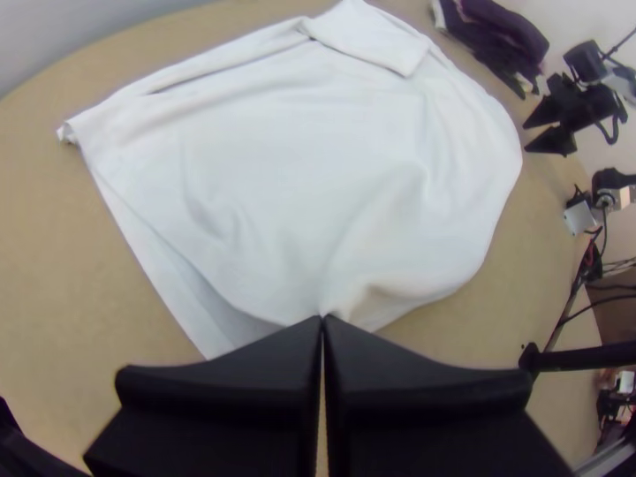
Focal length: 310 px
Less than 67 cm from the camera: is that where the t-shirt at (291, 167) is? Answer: Yes.
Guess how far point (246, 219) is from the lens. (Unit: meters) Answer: Approximately 0.280 m.
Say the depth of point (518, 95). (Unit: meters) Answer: Approximately 0.559 m.
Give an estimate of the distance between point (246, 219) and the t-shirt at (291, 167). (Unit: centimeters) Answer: Approximately 7.5 cm.
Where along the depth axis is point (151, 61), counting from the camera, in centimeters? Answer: Approximately 31.3 cm.
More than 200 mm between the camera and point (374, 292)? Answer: Yes.
